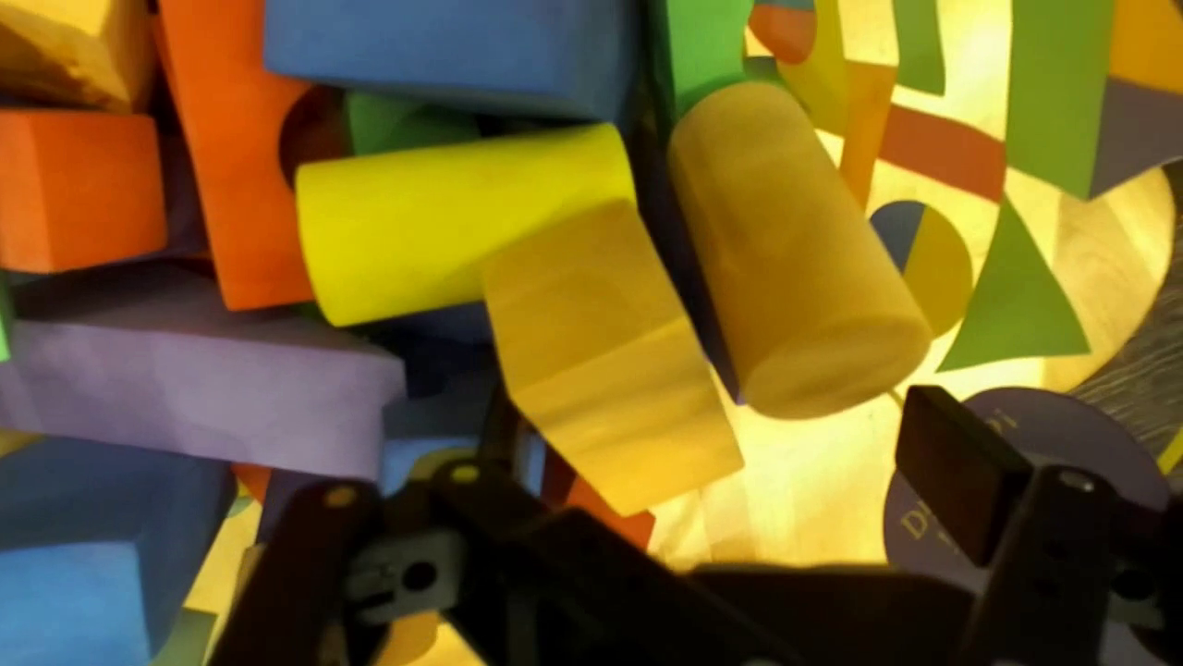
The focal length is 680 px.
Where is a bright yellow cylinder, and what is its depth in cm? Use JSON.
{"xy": [416, 232], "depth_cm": 14.9}
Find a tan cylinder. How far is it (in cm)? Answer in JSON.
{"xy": [795, 250], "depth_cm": 13.5}
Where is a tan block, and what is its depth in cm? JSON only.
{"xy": [610, 361], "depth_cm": 13.2}
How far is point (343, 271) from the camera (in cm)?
14.9
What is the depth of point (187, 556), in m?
0.182
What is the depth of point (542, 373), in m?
0.133
